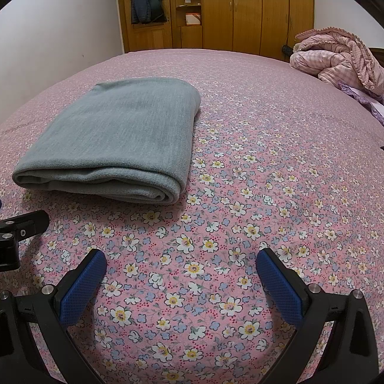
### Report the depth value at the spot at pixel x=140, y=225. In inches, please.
4.5in

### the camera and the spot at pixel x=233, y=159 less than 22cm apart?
yes

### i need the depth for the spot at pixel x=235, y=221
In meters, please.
0.115m

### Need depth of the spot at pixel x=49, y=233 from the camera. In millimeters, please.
107mm

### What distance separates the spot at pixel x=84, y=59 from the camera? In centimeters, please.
148.3cm

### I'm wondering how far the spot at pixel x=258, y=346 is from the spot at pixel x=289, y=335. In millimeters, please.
21mm

